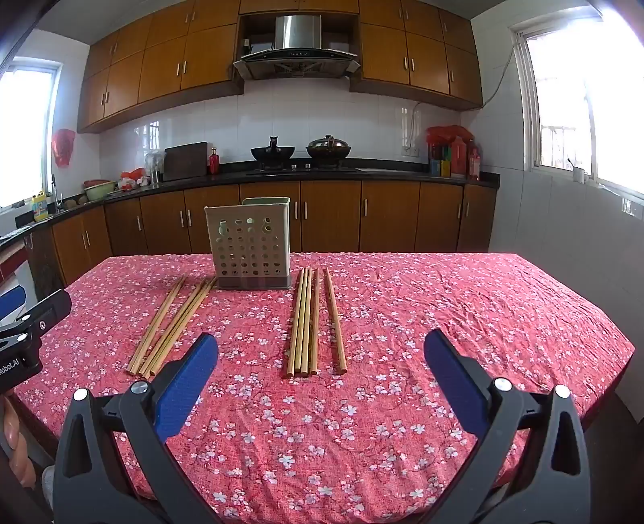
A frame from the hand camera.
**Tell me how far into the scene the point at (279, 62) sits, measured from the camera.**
130.2 cm

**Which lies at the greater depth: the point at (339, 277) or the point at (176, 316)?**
the point at (339, 277)

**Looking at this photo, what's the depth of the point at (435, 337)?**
9.4 cm

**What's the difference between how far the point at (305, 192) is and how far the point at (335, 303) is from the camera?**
112.2 cm

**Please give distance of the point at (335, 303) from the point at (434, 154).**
206.7 cm

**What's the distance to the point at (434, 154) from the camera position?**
188.9 cm

